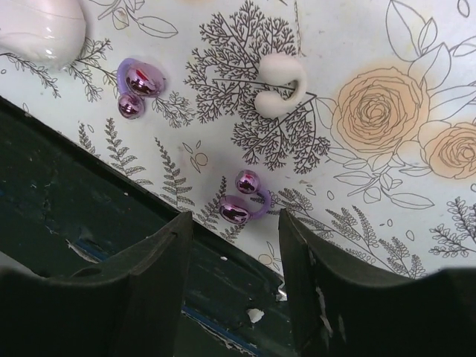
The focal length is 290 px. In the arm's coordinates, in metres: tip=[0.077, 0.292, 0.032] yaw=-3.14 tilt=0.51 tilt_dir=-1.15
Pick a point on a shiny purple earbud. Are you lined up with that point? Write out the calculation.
Shiny purple earbud: pixel (139, 79)
Where the gripper would land: (242, 205)
Error right in the image ≈ -0.047 m
Error up in the image ≈ 0.067 m
Image right, in the arm's axes = (cos(yaw), sin(yaw)) = (cos(-3.14), sin(-3.14)) = (-1.000, -0.002)
Image up, in the arm's axes = (-sin(yaw), cos(yaw)) = (0.002, -1.000)
Move = error right · image right + error up · image up = -0.047 · (-1.000, -0.002) + 0.067 · (0.002, -1.000) = (0.047, -0.067) m
Goal = tip + move = (0.077, 0.292) + (0.047, -0.067) = (0.124, 0.225) m
Length of the move = √(0.047² + (-0.067)²) = 0.082 m
Lined up (within 0.02 m)? 0.082 ≥ 0.02, so no
